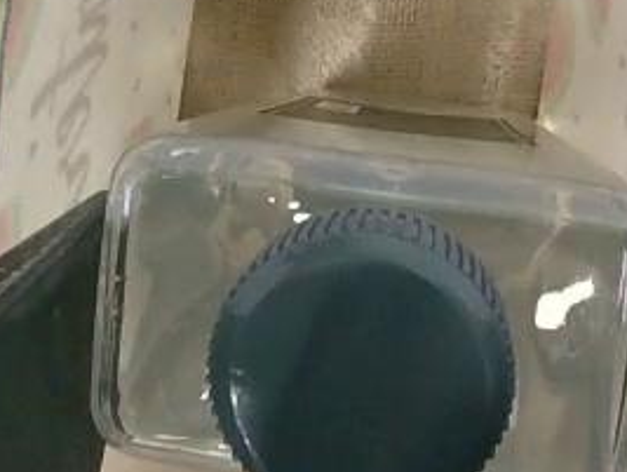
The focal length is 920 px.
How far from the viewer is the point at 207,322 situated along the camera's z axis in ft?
0.40

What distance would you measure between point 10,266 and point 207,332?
0.085ft

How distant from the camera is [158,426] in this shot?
0.414 ft

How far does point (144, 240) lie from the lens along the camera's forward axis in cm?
12.1

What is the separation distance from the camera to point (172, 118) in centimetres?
28.9

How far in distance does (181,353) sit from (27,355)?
0.02 meters

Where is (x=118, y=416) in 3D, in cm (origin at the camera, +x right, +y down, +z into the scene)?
(-2.5, 2.3, 12.6)

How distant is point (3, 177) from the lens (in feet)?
0.61

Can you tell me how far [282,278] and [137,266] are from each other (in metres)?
0.03

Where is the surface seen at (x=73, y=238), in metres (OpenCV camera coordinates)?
(-0.031, 0.000, 0.125)

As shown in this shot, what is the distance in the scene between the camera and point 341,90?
0.29 m

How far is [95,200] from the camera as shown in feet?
0.46

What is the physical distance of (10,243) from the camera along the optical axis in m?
0.19

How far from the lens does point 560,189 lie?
11.7 centimetres

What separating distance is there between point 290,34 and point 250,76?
0.02 metres

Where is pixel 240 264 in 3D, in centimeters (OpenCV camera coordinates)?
(-0.9, 0.3, 12.1)

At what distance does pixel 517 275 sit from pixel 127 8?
148 millimetres
